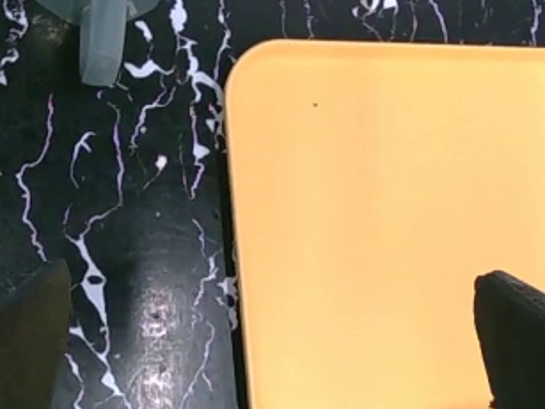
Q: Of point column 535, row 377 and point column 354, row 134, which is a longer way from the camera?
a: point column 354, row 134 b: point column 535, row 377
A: a
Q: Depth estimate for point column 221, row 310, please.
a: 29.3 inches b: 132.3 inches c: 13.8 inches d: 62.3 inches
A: c
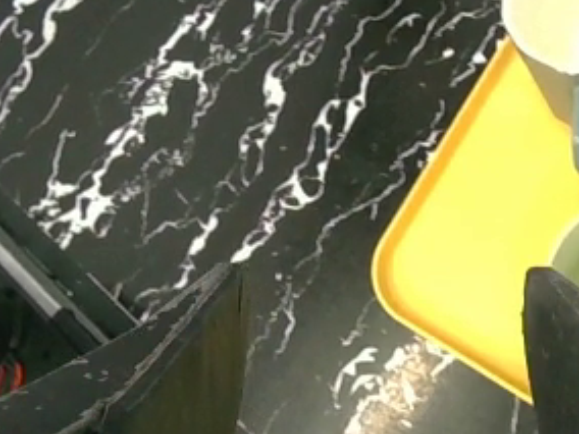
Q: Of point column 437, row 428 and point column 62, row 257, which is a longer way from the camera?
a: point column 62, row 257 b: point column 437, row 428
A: a
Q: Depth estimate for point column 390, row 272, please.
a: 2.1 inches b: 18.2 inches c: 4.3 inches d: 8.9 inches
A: b
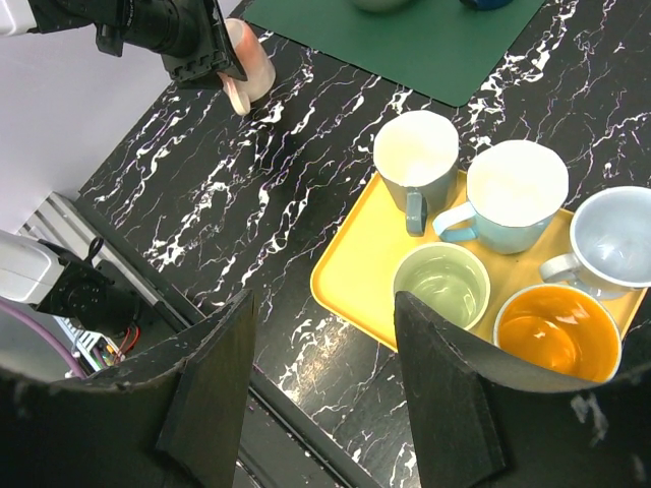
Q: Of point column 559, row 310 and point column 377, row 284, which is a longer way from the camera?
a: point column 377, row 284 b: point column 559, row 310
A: a
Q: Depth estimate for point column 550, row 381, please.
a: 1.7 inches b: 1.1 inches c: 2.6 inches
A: c
